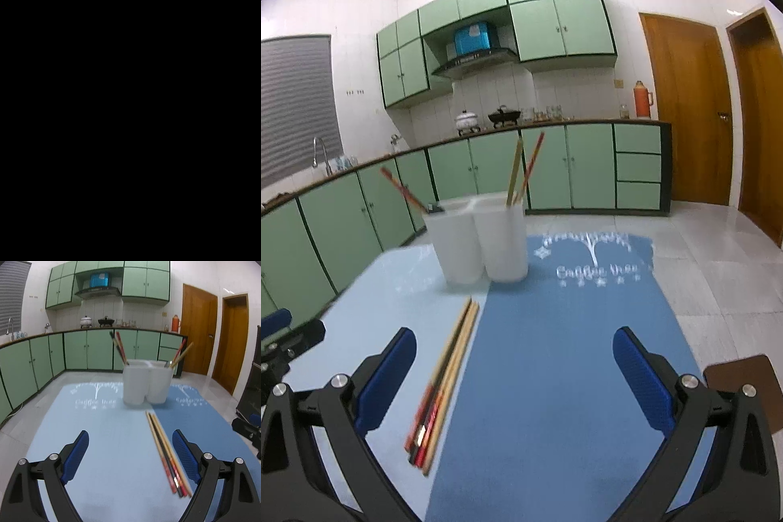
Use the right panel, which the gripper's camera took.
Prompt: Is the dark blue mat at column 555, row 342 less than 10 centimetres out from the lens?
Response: no

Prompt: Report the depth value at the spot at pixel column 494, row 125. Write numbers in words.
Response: two hundred seven centimetres

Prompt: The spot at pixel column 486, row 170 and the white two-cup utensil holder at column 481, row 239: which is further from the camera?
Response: the spot at pixel column 486, row 170

